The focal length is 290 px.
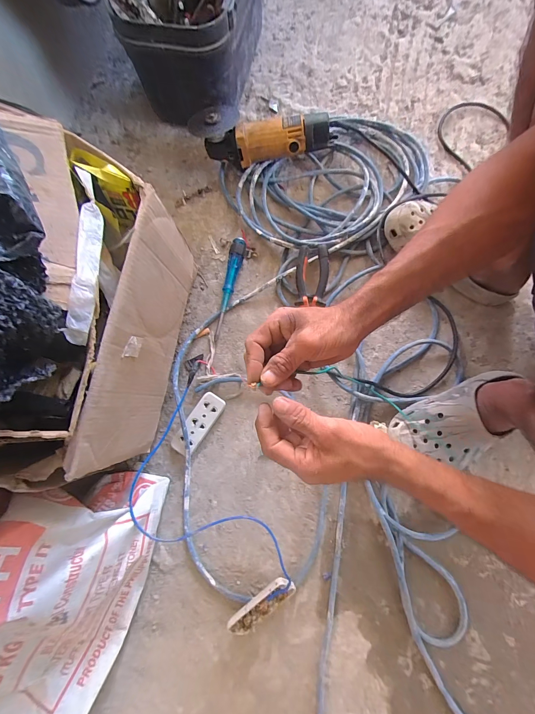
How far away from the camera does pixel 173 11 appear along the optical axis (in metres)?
0.557

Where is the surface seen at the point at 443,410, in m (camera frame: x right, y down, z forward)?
(0.270, 0.082, 0.444)

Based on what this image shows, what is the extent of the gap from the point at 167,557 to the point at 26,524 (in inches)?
8.39

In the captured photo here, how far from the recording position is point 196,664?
16.92 inches

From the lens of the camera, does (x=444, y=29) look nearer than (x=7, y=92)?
No

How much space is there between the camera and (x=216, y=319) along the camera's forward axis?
53.9 cm

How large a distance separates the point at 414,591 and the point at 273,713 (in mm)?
267

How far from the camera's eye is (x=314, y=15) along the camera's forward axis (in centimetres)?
65.0

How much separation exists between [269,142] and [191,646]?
840 mm

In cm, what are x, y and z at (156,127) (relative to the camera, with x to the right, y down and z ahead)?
(-23.3, -48.4, 61.2)

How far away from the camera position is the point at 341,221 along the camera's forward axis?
54.7 cm

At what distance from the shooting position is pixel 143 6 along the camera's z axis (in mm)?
442

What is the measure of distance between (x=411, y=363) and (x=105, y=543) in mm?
539

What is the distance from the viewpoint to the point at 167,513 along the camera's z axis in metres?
0.478

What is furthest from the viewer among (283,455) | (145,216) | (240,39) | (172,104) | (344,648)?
(172,104)

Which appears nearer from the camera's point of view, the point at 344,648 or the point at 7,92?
the point at 344,648

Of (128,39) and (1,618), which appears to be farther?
(128,39)

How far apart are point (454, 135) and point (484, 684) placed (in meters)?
0.950

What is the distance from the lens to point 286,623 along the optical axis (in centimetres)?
44.3

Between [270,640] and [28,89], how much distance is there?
3.326ft

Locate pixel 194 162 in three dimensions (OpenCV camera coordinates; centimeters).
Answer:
(-15.1, -40.1, 60.0)

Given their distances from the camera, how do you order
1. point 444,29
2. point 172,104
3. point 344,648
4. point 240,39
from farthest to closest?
point 444,29
point 172,104
point 240,39
point 344,648

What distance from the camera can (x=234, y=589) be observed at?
0.453 metres
